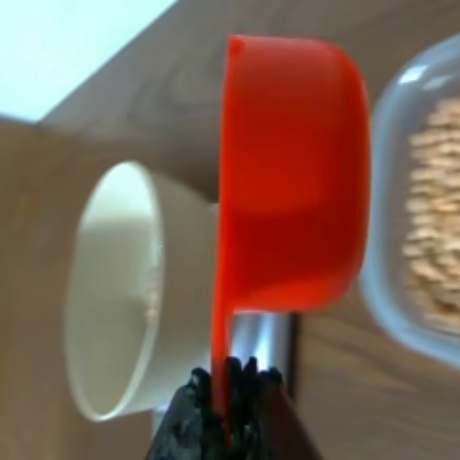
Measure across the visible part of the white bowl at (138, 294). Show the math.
Real size ≈ 14.3 cm
Opposite edges: (131, 413), (147, 171)
Size in pixels = √((147 - 131)² + (413 - 171)²) = 243 px
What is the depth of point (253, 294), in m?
0.102
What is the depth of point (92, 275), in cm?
48.5
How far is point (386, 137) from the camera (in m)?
0.253
